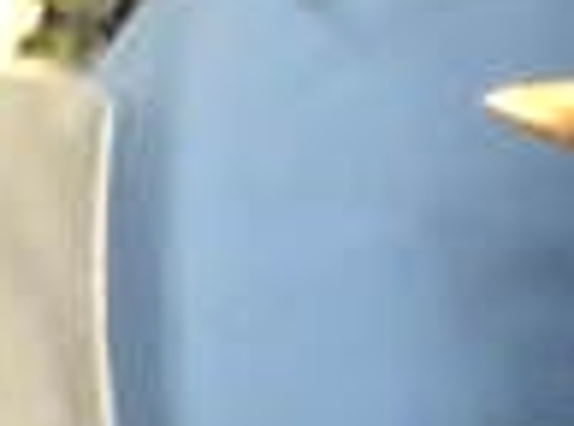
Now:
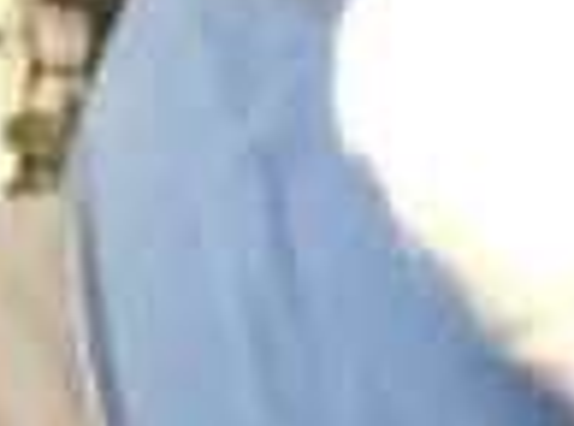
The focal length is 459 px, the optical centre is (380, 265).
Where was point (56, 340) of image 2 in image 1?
[84, 341]
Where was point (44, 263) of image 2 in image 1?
[80, 220]
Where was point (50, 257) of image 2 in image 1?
[91, 213]
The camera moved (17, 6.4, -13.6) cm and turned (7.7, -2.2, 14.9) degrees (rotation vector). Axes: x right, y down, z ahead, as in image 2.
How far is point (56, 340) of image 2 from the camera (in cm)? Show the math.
In image 1: (84, 341)
Lens distortion: too large to triangulate
Depth ≈ 41.9 cm
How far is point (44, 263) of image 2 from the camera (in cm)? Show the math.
In image 1: (80, 220)
Lens distortion: too large to triangulate
Depth ≈ 43.2 cm
